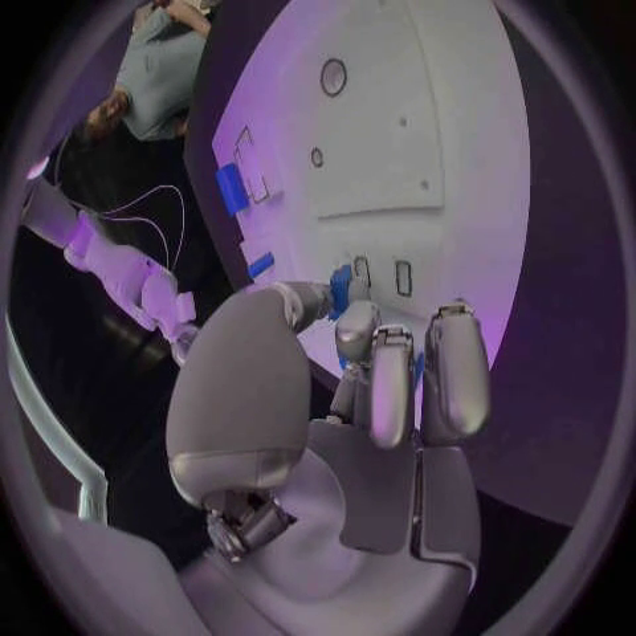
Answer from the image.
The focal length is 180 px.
Input: Estimate how far from the lens pixel 269,155 is. Answer in a sentence.
Output: The camera sees pixel 269,155 at a depth of 14.9 cm.
Input: Please verify whether the lens is less than 20 cm from pixel 375,139.
Output: Yep
Input: What's the 3D distance pixel 274,199 to pixel 326,237? Answer in a sentence.
Output: distance from pixel 274,199 to pixel 326,237 is roughly 8.2 cm
Input: Tell me the distance between pixel 269,155 and pixel 359,151. Answer in a sentence.
Output: The actual distance between pixel 269,155 and pixel 359,151 is close to 10.4 cm.
Input: From the camera, how far is pixel 327,252? Answer in a sentence.
Output: Pixel 327,252 sits 17.1 cm from the camera.
Input: how far away is pixel 274,199 from the camera in this shot
Answer in a sentence.
Output: The scene depth at pixel 274,199 is 18.9 cm.
